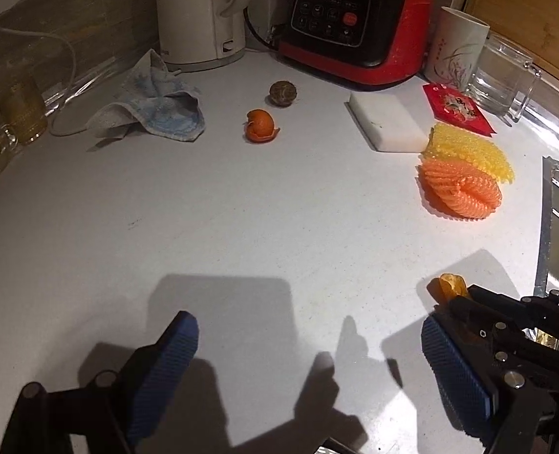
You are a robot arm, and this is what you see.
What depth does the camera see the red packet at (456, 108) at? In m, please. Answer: 0.353 metres
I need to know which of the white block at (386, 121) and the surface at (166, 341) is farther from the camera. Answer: The white block at (386, 121)
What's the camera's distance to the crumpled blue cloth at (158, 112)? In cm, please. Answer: 31.1 centimetres
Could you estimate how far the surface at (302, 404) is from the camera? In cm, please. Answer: 15.8 centimetres
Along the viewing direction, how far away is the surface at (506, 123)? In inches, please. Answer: 14.7 inches
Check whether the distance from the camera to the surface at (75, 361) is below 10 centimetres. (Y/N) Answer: N
